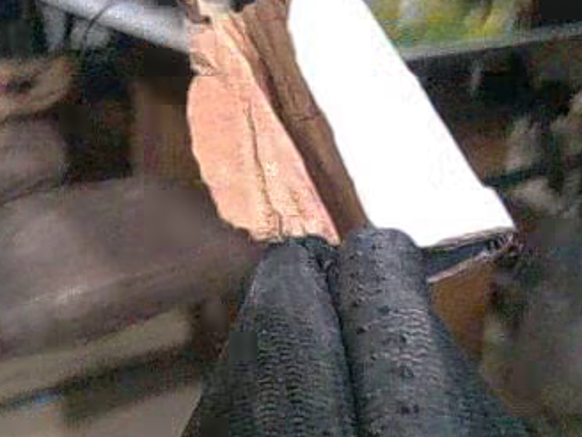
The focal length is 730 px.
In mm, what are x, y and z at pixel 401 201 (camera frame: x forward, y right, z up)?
(115, 17, 3)

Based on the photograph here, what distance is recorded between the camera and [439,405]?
0.062 metres

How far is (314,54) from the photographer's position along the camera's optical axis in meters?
0.137

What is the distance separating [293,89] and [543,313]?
1035 mm

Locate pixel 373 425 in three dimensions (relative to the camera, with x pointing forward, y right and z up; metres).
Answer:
(0.062, 0.007, -0.018)

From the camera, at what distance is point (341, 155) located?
0.122 m

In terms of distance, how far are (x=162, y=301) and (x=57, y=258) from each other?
0.166 m

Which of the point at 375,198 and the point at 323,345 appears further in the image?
the point at 375,198

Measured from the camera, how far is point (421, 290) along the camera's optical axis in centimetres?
8.1

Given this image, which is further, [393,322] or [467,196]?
[467,196]

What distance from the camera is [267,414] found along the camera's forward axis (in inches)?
2.46

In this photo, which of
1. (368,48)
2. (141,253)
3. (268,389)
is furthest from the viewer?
(141,253)

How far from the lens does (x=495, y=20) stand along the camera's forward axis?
3.061 ft

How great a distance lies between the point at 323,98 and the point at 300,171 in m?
0.015

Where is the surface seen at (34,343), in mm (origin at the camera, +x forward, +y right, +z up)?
(876, -316, -155)

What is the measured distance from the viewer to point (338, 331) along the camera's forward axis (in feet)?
0.242

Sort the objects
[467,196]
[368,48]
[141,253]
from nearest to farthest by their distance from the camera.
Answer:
[467,196]
[368,48]
[141,253]

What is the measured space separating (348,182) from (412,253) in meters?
0.030

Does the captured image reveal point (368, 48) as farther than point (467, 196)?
Yes

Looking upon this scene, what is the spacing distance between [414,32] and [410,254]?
2.767ft

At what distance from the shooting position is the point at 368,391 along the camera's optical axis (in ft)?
0.212

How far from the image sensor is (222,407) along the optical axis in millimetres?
68
